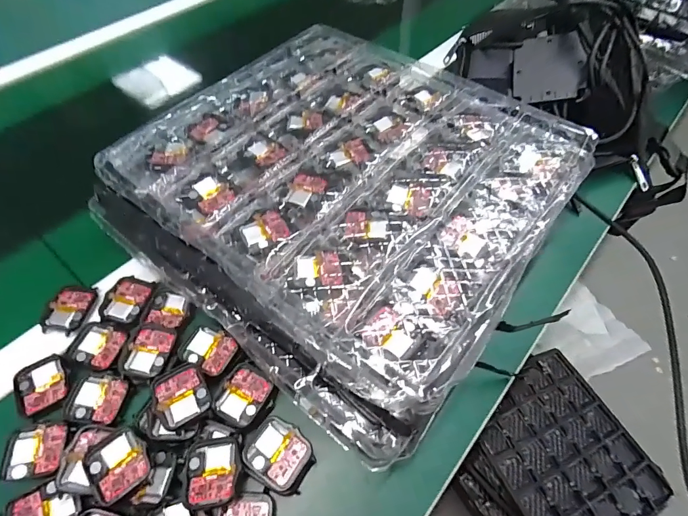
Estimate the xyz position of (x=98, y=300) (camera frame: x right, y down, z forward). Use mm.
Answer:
(-218, 38, 348)

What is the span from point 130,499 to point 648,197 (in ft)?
1.971

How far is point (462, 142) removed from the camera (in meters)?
0.374

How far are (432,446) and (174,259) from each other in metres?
0.259

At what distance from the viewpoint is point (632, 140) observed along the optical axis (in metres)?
0.449

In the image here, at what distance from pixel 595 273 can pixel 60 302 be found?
1.298 meters

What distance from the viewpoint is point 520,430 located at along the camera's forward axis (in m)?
0.802

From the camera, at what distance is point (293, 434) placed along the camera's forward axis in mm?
283

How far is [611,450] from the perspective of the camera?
78.7 centimetres

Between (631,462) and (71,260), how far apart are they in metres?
1.003

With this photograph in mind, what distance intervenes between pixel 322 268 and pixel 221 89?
246mm

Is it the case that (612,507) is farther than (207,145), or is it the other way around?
(612,507)

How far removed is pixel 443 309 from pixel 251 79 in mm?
321

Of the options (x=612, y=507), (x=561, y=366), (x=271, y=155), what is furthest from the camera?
(x=561, y=366)

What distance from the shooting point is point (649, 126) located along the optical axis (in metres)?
0.469

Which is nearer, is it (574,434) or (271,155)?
(271,155)

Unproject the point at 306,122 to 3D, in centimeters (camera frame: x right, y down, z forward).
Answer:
(-3.8, -13.6, 39.4)

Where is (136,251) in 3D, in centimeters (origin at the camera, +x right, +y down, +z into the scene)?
(-18.3, -0.5, 34.5)

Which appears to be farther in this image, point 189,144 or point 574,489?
point 574,489

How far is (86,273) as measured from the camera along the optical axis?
1.274ft

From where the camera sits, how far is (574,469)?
763mm

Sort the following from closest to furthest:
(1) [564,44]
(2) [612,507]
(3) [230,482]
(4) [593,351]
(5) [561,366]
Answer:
(3) [230,482]
(1) [564,44]
(2) [612,507]
(5) [561,366]
(4) [593,351]

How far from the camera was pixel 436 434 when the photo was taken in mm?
315
